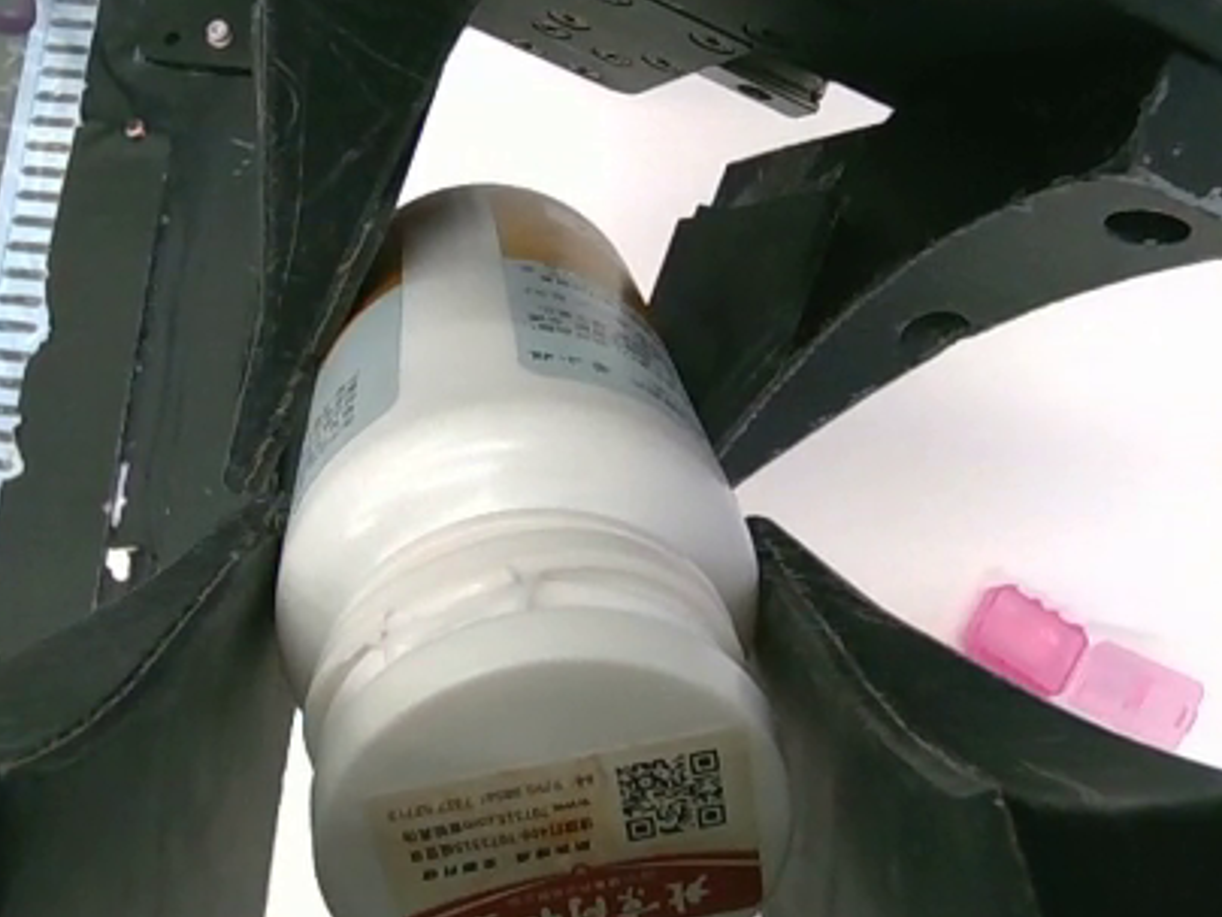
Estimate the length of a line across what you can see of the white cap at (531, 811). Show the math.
Physical span ≈ 3.8 cm
Endpoints: (313, 831), (786, 788)
Apparent span = √((786 − 313)² + (831 − 788)²) = 475 px
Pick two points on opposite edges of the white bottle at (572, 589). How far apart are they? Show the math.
Physical span ≈ 4.7 cm
Endpoints: (279, 637), (754, 560)
Apparent span = √((754 − 279)² + (637 − 560)²) = 481 px
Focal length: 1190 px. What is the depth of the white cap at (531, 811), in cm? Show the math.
Depth = focal length × physical span ÷ apparent span = 1190 × 3.8 ÷ 475 = 9.5 cm
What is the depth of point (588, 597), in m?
0.10
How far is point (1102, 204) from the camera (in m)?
0.11
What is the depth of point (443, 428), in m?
0.11
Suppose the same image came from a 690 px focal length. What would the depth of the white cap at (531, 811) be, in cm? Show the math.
Depth = focal length × physical span ÷ apparent span = 690 × 3.8 ÷ 475 = 5.5 cm
